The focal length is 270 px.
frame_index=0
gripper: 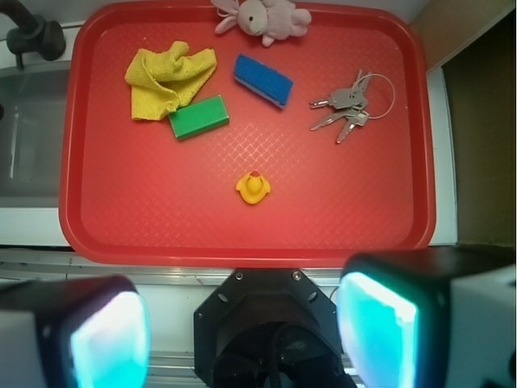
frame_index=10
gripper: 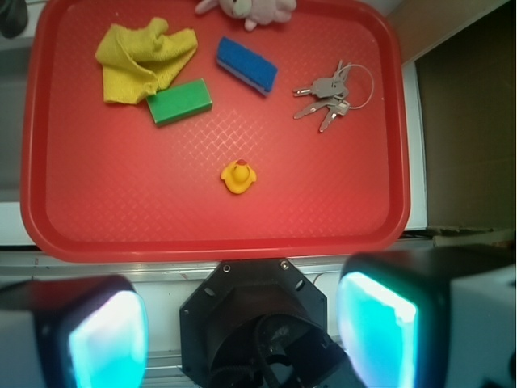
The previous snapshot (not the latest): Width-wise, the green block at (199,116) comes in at 32 mm.
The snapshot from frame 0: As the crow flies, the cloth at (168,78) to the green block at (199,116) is 47 mm.
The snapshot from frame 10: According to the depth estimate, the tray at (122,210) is 257 mm from the camera.
